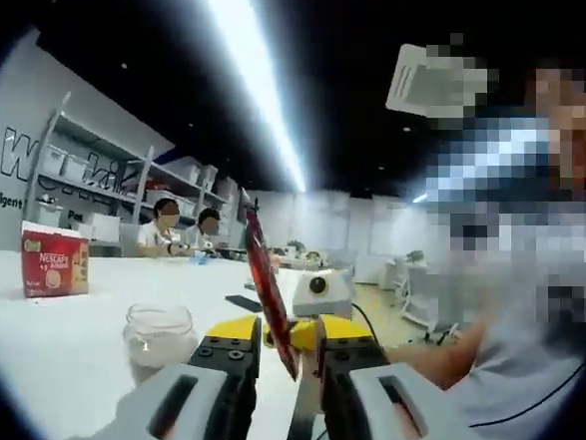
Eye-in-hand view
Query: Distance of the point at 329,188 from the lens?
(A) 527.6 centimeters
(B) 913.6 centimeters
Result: A
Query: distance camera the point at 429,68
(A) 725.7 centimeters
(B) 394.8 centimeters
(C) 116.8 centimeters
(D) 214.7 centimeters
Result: C
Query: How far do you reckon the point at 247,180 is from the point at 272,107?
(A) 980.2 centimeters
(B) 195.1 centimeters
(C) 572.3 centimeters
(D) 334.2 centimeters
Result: D
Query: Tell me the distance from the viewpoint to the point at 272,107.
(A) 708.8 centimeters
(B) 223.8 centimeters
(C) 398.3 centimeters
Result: B
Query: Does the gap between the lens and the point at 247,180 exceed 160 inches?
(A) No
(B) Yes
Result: B
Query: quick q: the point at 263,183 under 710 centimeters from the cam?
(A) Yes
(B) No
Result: A
